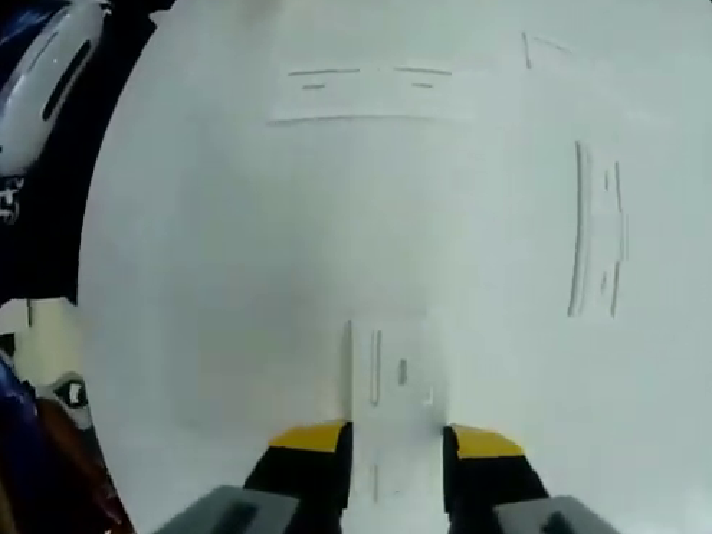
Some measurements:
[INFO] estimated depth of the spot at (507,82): 12.9 cm
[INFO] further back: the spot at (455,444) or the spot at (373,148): the spot at (373,148)
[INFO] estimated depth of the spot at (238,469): 13.5 cm
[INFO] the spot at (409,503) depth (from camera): 12.3 cm
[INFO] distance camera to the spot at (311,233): 13.5 cm
